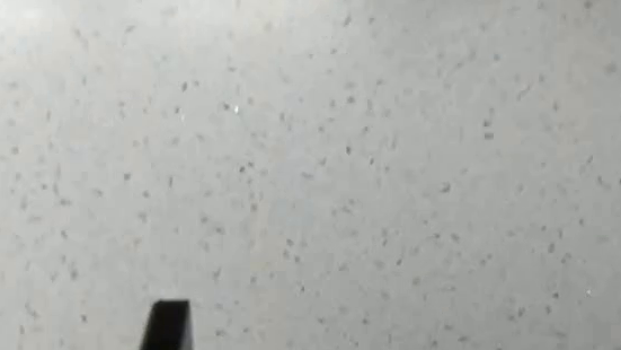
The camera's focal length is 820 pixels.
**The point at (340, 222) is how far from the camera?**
29.5 cm

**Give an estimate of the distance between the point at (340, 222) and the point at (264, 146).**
3.9 cm

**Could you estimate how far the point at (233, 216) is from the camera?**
29.6 cm

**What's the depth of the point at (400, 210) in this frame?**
29.4 cm

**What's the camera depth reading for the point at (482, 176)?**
29.3 cm

